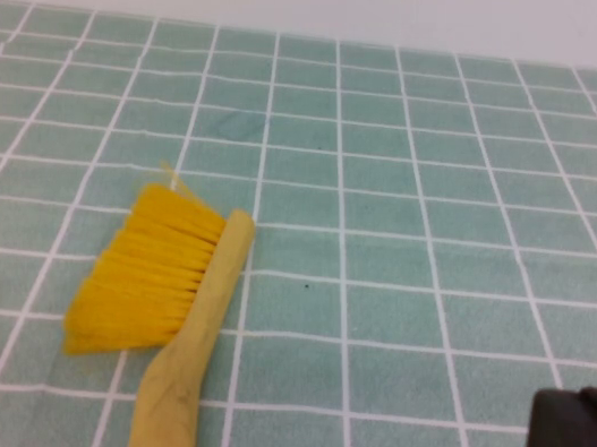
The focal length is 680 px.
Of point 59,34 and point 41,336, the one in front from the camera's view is point 41,336.
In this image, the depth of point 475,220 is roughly 40.7 centimetres.
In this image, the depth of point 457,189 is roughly 42.9 centimetres.
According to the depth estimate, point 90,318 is 30.6 centimetres from the camera.
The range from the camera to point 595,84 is 56.5 centimetres.
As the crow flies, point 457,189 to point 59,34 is 31.6 centimetres.
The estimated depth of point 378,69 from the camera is 54.0 centimetres.
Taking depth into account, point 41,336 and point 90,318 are 2.2 centimetres apart.
